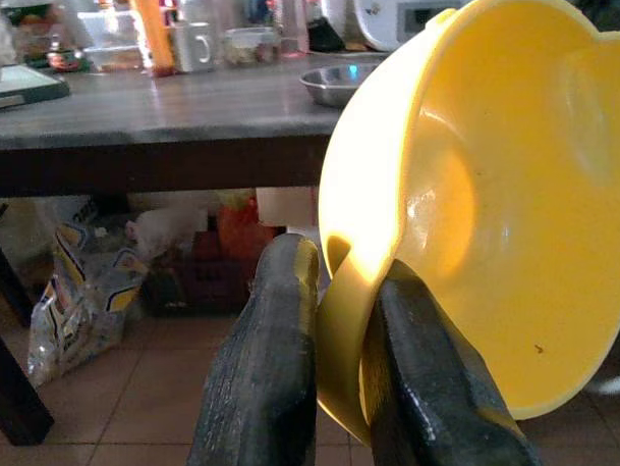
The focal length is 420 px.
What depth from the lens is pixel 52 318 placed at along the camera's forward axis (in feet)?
3.601

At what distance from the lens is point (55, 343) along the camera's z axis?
1.059 metres

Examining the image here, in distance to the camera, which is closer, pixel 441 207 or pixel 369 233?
pixel 369 233

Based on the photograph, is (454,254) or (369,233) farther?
(454,254)

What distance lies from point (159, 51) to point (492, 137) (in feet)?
2.585

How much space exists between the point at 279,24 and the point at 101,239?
2.351 feet

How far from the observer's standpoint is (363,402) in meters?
0.076

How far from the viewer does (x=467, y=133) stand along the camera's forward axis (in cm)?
16.0

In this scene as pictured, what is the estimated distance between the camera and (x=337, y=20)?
98.0 centimetres

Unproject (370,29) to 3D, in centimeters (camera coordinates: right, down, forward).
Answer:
(11.9, -40.6, 82.0)

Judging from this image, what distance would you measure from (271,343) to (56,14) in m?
1.204

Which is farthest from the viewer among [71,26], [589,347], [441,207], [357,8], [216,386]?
[71,26]

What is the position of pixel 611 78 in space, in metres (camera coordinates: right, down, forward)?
(0.098, -0.050, 0.134)

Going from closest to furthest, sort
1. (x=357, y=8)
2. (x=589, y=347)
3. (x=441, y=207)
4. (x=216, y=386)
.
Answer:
(x=216, y=386) < (x=589, y=347) < (x=441, y=207) < (x=357, y=8)

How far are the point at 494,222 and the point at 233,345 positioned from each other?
135 millimetres

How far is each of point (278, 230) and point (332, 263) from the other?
3.419ft

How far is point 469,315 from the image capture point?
6.24 inches

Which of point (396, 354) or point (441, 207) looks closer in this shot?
point (396, 354)

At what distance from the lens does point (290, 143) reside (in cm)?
49.5

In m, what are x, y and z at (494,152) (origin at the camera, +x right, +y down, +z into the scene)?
(0.072, -0.032, 0.162)

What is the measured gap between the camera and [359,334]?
7.4cm

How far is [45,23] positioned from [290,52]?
58.1cm

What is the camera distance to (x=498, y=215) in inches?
6.55
